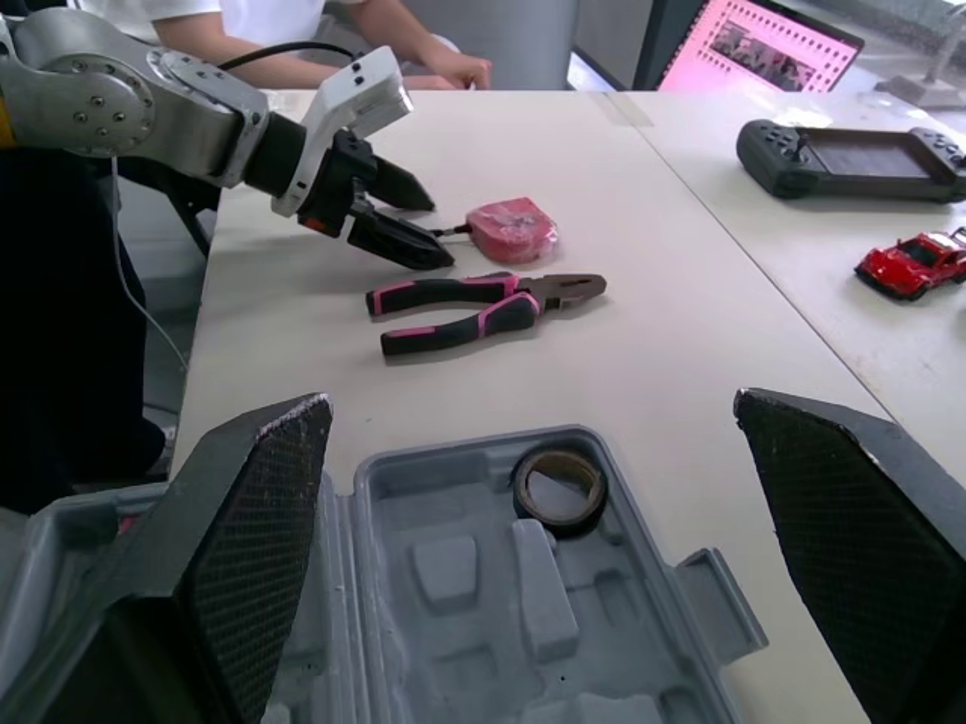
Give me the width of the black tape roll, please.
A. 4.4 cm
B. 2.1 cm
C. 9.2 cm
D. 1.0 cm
A
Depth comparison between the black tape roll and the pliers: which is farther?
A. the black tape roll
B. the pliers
B
